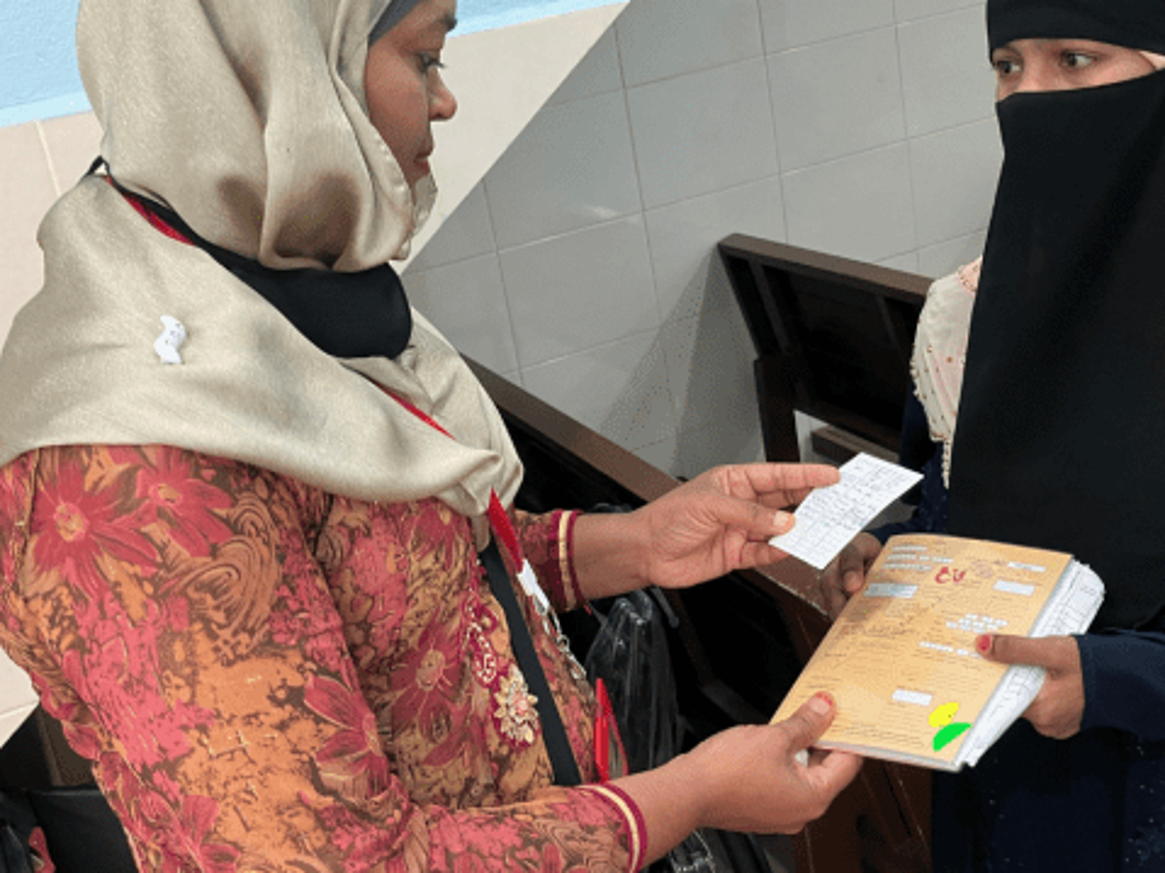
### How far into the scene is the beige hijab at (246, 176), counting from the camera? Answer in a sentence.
From the lens, the beige hijab at (246, 176) is about 1.00 m away.

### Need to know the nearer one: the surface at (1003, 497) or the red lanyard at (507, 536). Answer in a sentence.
Comparing the surface at (1003, 497) and the red lanyard at (507, 536), the smaller distance from the camera belongs to the red lanyard at (507, 536).

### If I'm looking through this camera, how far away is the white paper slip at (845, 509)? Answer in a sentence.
The distance between the camera and the white paper slip at (845, 509) comes out to 1.25 m.

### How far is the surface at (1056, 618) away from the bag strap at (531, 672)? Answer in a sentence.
Measured point to point, the surface at (1056, 618) and the bag strap at (531, 672) are 0.38 m apart.

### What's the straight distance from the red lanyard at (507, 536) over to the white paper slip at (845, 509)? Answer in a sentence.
Measured in 3D, the distance from the red lanyard at (507, 536) to the white paper slip at (845, 509) is 0.25 m.

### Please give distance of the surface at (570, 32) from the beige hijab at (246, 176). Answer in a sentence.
The surface at (570, 32) and the beige hijab at (246, 176) sit about 0.74 m from each other.

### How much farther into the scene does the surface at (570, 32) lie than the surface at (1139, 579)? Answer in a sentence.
The front-to-back separation from the surface at (1139, 579) back to the surface at (570, 32) is 0.40 m.

